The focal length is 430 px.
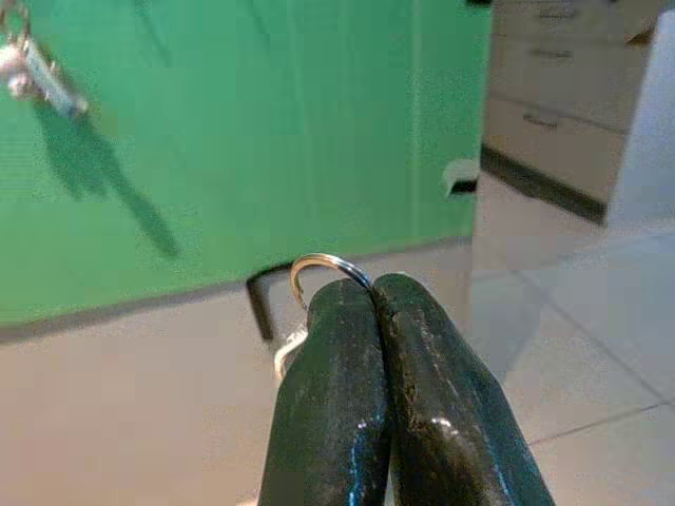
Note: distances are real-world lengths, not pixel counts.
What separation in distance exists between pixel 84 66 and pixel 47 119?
0.185ft

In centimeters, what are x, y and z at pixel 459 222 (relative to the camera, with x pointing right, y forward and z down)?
(14.6, 51.5, -3.1)

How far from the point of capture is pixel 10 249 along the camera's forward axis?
0.406 m

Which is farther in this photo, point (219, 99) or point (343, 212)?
point (343, 212)

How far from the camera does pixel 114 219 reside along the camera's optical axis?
41.4 centimetres

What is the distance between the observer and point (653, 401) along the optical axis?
87.0 centimetres

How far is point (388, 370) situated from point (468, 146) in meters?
0.441

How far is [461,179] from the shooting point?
48.5cm

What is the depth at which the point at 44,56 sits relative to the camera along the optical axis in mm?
325

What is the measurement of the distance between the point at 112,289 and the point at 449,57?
41.7cm

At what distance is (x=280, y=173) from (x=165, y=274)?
0.165m

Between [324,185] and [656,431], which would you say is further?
[656,431]

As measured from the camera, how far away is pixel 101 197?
1.318 ft

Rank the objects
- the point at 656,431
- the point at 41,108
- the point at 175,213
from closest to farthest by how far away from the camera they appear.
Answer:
the point at 41,108
the point at 175,213
the point at 656,431

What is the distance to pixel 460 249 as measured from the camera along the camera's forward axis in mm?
535

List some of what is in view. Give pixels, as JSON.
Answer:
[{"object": "metal key ring", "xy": [315, 268]}]

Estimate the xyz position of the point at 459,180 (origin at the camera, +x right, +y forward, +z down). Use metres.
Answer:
(0.138, 0.486, -0.078)

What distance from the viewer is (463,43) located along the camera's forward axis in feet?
1.350
